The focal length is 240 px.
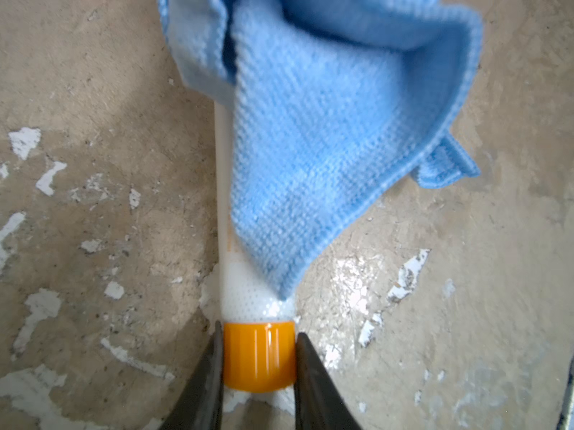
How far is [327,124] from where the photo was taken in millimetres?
71

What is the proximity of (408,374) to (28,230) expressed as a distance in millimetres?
184

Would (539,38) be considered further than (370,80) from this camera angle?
Yes

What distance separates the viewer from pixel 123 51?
0.125m

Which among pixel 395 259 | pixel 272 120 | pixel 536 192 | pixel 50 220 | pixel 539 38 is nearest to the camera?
pixel 272 120

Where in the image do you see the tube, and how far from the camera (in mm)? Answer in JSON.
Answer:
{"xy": [244, 305], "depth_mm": 87}

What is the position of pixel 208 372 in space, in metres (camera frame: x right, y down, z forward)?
(-0.024, 0.044, 0.071)

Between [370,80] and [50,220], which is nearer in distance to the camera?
[370,80]

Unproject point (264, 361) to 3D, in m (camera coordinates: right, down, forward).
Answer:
(-0.008, 0.047, 0.082)

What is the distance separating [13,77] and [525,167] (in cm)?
29.8

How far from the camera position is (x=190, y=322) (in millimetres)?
102

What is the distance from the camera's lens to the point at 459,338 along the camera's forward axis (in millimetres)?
130

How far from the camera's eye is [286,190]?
79 mm

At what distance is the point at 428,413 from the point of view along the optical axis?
118 mm

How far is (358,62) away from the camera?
0.221 feet

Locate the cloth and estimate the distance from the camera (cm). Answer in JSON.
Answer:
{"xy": [330, 130], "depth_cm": 7.2}

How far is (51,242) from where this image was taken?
96 millimetres

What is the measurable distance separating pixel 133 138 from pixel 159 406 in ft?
0.377

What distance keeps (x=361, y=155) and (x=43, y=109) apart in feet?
0.498
